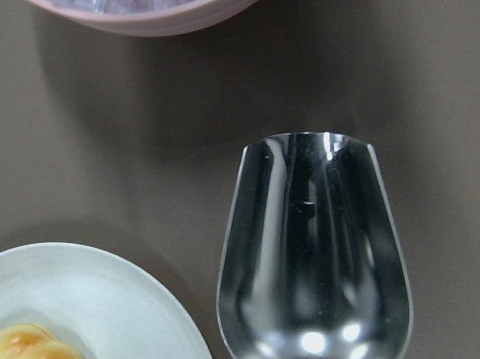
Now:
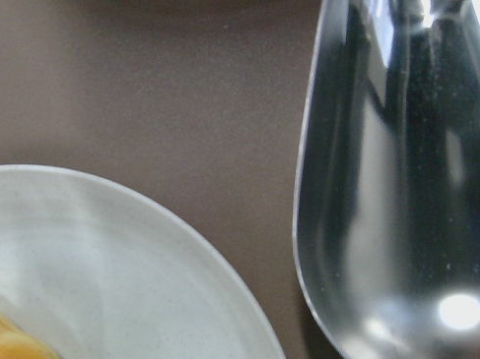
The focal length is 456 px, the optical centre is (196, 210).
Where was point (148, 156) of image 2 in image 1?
[141, 233]
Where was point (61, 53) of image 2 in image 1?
[89, 164]
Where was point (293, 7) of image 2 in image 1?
[234, 146]
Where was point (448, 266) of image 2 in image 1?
[314, 314]
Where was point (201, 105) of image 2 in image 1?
[175, 203]
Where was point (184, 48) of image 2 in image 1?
[166, 167]
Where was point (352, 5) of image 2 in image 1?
[267, 151]
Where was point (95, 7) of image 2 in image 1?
[111, 136]
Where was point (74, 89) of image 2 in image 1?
[96, 188]
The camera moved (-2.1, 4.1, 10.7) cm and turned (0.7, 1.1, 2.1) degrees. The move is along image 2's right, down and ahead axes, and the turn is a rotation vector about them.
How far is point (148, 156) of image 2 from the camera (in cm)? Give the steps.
Same point in image 1: (141, 233)
Lens distortion: small
Without the rotation = (141, 233) rotated by (-0.7, -1.1, -2.1) degrees = (133, 241)
Shift in y = 241 - 156 = 85 px
Pixels from centre = 241 - 210 = 31 px
Depth = (focal length × move down - pixels from centre × move ahead) / shift = (456 × 4.1 - 31 × 10.7) / 85 = (1869.6 - 331.7) / 85 = 1537.9 / 85 = 18.1 cm
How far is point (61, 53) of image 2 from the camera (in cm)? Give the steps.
Same point in image 1: (89, 164)
Lens distortion: small
Without the rotation = (89, 164) rotated by (-0.7, -1.1, -2.1) degrees = (78, 174)
Shift in y = 174 - 53 = 121 px
Pixels from centre = 174 - 210 = -36 px
Depth = (focal length × move down - pixels from centre × move ahead) / shift = (456 × 4.1 - (-36) × 10.7) / 121 = (1869.6 - (-385.2)) / 121 = 2254.8 / 121 = 18.6 cm
